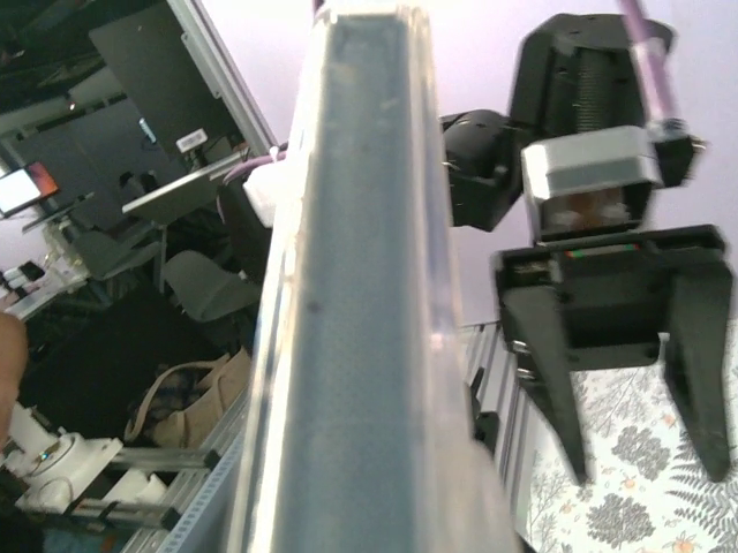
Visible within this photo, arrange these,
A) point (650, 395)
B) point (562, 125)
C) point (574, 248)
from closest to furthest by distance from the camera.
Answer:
point (574, 248) → point (562, 125) → point (650, 395)

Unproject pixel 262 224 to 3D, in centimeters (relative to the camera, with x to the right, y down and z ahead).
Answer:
(-9.9, -4.9, 46.6)

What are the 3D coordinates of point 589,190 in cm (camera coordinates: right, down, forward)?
(8.2, -3.2, 17.9)

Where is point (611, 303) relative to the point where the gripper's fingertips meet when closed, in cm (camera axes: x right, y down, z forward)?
(10.3, -2.3, 12.3)

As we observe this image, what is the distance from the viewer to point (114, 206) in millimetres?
3658

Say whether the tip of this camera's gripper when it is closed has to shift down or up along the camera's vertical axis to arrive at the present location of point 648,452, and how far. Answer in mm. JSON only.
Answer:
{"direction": "down", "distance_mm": 162}

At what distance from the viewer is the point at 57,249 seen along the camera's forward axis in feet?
10.05

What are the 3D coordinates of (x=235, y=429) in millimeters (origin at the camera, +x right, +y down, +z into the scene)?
(-248, 286, 934)

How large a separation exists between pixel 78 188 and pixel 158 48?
315.3cm

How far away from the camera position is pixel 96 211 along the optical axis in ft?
11.69

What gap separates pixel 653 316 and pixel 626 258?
0.04 meters

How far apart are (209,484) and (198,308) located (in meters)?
1.43

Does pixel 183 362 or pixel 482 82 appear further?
pixel 183 362

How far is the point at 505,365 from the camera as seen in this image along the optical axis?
29.91 inches

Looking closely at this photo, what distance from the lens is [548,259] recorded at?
224mm

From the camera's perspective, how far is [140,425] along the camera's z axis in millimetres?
1298

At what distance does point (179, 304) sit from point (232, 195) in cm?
182.8

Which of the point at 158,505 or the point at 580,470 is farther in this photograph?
the point at 158,505

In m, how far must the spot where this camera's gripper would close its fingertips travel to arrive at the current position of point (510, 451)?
0.58

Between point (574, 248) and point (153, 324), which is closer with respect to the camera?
point (574, 248)

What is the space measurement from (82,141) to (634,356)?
163.35 inches

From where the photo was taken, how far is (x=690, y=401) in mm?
186

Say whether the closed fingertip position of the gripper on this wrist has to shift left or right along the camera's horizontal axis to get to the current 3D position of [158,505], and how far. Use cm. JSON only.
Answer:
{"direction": "left", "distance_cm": 35.9}

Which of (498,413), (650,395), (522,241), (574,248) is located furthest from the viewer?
(522,241)

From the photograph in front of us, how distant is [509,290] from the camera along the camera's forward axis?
8.78 inches

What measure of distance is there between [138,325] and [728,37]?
1536mm

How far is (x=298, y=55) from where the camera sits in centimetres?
72.3
